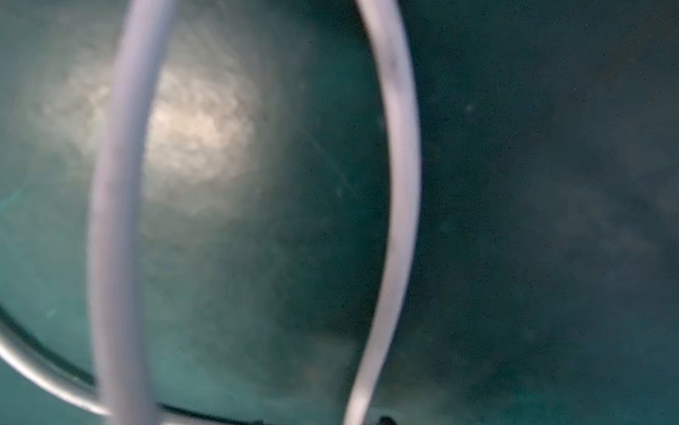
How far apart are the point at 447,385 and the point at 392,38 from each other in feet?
0.244

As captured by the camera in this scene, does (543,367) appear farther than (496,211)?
Yes

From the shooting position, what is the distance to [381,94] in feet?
0.201

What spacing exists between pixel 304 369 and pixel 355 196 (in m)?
0.047

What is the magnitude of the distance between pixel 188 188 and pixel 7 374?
0.085 meters

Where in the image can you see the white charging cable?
(392,122)

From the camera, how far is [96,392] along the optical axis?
0.108 metres

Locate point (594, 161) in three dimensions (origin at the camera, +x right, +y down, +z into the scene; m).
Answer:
(0.038, -0.007, 0.066)

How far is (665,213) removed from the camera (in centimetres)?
7.0

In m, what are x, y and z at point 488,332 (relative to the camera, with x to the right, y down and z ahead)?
(0.030, 0.023, 0.087)

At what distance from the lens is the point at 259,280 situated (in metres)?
0.082

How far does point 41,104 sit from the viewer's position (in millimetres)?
64

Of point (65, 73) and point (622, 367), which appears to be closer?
point (65, 73)

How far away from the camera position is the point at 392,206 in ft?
0.222

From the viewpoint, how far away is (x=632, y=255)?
0.245ft

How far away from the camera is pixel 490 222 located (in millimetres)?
72
